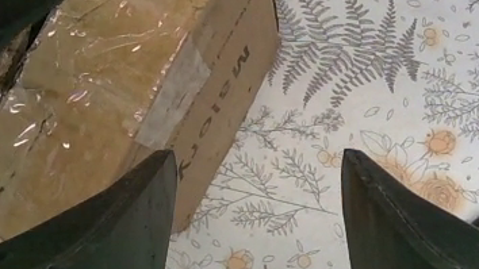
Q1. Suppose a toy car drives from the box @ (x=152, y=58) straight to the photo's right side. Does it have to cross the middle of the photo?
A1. Yes.

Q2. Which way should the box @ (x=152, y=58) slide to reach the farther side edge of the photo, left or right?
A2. Right.

